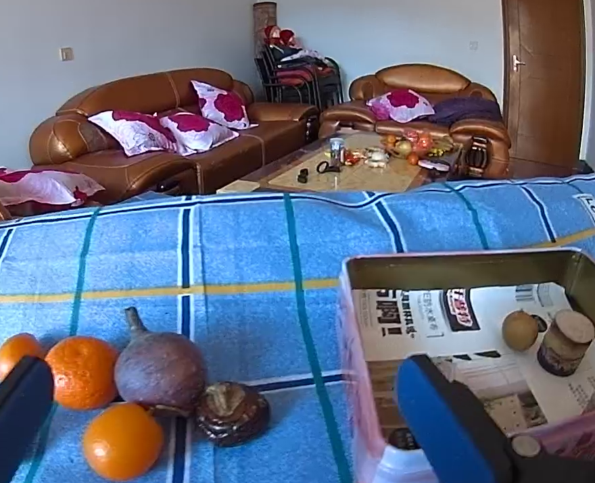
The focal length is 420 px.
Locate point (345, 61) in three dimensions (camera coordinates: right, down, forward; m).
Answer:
(0.536, -1.802, 3.907)

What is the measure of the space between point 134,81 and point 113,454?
2767 millimetres

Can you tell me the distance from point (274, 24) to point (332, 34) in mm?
654

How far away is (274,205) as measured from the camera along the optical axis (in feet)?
1.039

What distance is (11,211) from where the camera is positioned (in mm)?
1075

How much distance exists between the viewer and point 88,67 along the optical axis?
7.516 feet

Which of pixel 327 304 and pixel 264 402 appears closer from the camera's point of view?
pixel 264 402

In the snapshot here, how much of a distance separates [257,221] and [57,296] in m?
0.157

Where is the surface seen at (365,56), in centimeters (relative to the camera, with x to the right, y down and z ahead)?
(73.5, -182.6, 381.5)

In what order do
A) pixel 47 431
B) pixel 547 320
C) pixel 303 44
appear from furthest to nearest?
pixel 303 44 → pixel 547 320 → pixel 47 431

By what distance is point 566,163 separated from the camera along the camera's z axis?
3505 mm

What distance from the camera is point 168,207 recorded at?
0.311 metres

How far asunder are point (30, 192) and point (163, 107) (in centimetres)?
161.4

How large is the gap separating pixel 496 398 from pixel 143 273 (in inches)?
9.58

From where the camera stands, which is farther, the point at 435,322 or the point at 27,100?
the point at 27,100

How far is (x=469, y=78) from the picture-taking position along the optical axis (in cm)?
354.4

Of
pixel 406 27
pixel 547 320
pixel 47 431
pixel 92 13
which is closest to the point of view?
pixel 47 431

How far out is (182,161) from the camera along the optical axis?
6.453 feet

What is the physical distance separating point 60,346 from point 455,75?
379.5cm

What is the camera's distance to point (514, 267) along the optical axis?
10.84 inches

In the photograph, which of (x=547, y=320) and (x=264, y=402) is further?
(x=547, y=320)

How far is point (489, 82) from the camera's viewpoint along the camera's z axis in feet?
11.444

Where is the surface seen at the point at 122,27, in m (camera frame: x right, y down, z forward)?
(-1.188, -1.545, 2.468)
